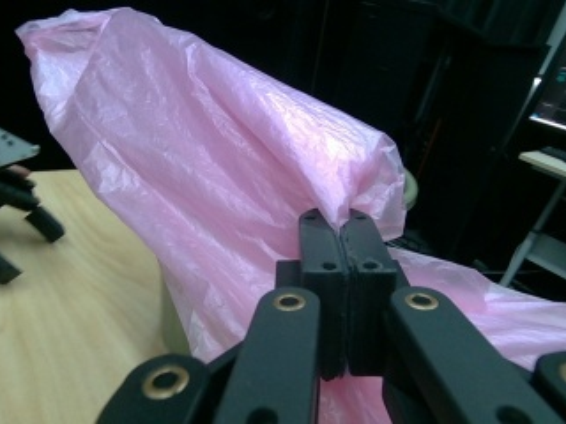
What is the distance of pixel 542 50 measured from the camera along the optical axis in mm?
1460

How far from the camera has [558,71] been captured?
1562 millimetres

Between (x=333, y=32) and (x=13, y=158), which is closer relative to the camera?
(x=13, y=158)

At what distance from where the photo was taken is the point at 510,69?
1606 millimetres

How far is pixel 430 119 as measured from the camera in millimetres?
2037

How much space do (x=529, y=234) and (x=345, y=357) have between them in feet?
6.530

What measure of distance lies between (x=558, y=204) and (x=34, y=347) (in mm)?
2012

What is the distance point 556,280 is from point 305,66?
1.593 meters

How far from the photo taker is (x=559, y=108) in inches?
62.06

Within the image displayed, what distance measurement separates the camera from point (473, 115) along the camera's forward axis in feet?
5.787

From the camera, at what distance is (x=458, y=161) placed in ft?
5.925

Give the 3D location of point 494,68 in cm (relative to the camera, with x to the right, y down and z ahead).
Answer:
(96.1, -65.5, 169.2)

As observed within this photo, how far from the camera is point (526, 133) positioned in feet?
5.304

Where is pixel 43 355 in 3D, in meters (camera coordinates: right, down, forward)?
(-0.196, 0.118, 0.321)

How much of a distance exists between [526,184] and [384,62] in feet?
2.926

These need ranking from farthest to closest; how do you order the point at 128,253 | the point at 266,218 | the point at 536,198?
1. the point at 536,198
2. the point at 128,253
3. the point at 266,218

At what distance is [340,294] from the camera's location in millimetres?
80

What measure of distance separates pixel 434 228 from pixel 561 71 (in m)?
0.870

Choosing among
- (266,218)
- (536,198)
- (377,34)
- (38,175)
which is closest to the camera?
(266,218)

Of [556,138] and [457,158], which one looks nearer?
[556,138]

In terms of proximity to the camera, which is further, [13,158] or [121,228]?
[121,228]

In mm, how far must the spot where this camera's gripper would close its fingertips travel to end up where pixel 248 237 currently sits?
40

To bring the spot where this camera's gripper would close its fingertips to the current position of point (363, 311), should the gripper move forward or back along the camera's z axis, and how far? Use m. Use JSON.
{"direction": "back", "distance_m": 0.032}

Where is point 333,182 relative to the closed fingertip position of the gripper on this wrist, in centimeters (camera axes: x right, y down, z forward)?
(0.1, -1.7, 0.2)

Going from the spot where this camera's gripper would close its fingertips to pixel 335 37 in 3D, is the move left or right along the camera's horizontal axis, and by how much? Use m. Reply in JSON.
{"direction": "right", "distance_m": 0.203}

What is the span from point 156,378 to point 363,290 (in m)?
0.043

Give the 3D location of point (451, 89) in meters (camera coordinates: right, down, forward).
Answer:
(0.872, -0.634, 1.935)
